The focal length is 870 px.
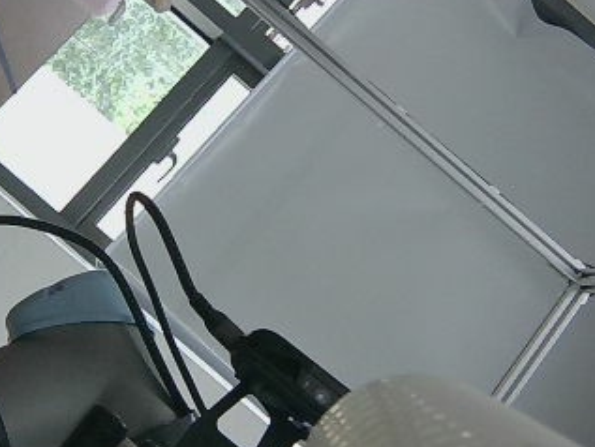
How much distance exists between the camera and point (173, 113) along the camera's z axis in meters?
2.83

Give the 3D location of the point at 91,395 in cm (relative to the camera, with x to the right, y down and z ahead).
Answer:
(-11.5, 9.5, 48.6)

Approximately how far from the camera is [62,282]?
0.51 m

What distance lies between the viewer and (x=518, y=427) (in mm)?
177

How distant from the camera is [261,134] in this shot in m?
2.75

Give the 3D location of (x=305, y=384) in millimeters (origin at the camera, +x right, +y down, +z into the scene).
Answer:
(3, 75, 412)

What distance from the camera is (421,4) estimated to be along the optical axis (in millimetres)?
3002

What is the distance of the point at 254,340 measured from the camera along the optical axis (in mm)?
420

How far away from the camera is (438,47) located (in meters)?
2.99

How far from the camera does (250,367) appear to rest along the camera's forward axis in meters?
0.41

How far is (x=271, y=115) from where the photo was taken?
276.7cm

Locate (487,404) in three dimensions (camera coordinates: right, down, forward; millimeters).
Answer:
(40, 38, 188)
